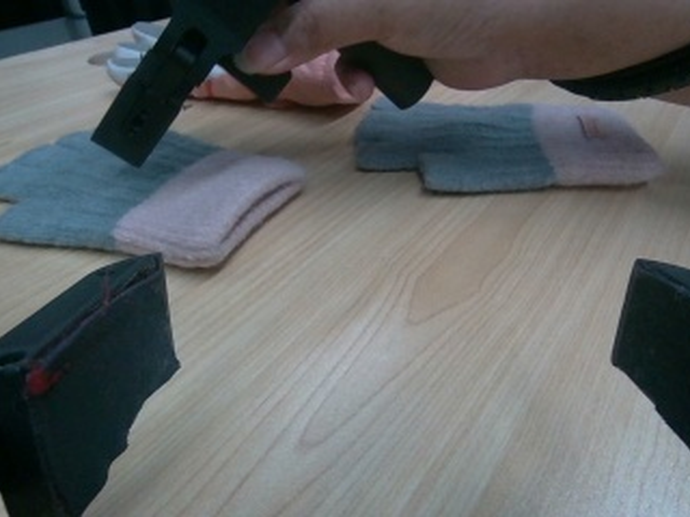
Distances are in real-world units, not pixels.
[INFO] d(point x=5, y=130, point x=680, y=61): 38 cm.
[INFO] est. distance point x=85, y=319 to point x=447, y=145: 22 cm.
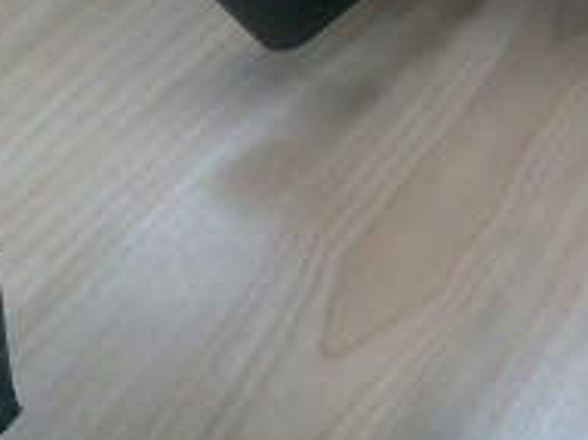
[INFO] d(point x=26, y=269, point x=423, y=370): 9 cm.
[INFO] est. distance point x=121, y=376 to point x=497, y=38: 15 cm.
